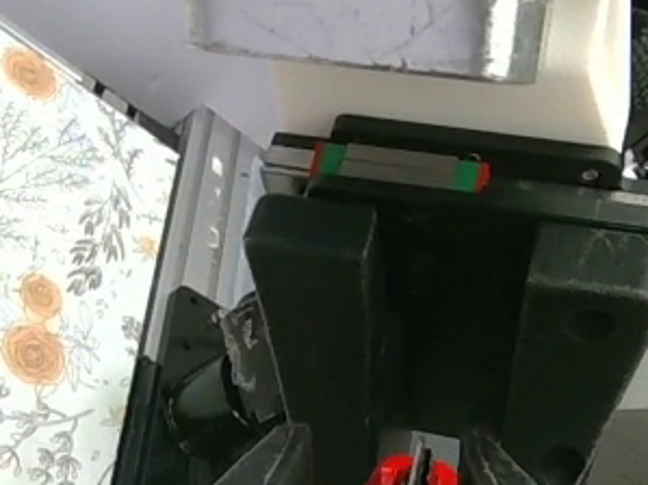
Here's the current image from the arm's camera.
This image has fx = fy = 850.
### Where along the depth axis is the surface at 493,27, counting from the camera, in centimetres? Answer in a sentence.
The z-distance from the camera to the surface at 493,27 is 9.1 cm.

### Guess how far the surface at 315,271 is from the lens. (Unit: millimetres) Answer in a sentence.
The distance from the camera to the surface at 315,271 is 141 mm.

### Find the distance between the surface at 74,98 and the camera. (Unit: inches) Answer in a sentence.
The distance between the lens and the surface at 74,98 is 25.1 in.

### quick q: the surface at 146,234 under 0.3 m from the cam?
No

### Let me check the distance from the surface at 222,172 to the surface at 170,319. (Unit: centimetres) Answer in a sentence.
The actual distance between the surface at 222,172 and the surface at 170,319 is close to 17.6 cm.

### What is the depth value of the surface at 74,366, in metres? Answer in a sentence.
The z-distance from the camera to the surface at 74,366 is 0.516 m.

